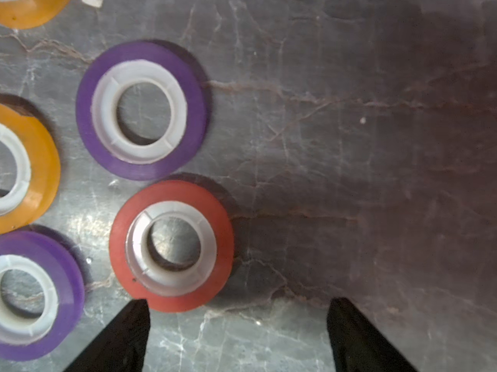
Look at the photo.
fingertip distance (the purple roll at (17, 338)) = 0.105 m
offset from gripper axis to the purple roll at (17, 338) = left 0.100 m, down 0.030 m
